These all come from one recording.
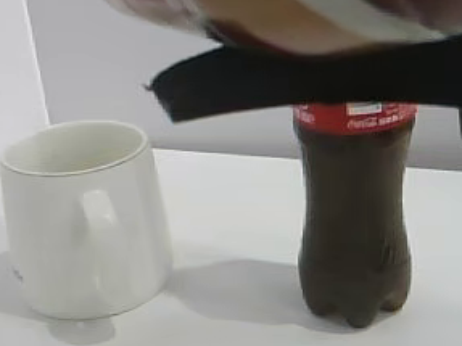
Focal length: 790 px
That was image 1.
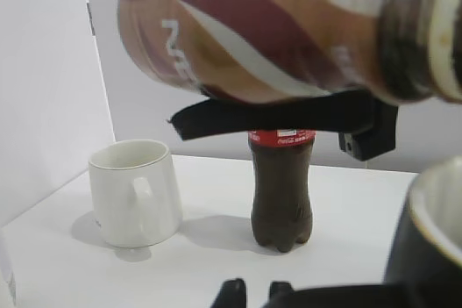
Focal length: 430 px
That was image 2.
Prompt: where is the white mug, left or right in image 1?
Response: Left

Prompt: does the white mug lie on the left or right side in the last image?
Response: Left

